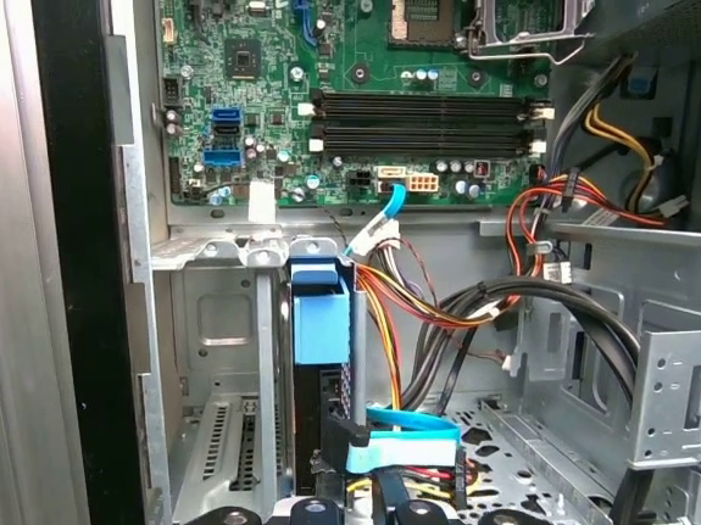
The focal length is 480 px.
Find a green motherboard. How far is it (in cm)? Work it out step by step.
Location: (333, 100)
Edge pixels: (163, 102), (533, 102)
Size in pixels = 533 - 163 = 370 px
Real size ~ 22.8 cm
Distance = focal length * real size / size in pixels = 480 * 22.8 / 370 = 29.6 cm
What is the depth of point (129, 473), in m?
0.167
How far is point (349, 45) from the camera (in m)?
0.294
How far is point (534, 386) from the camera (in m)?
0.341
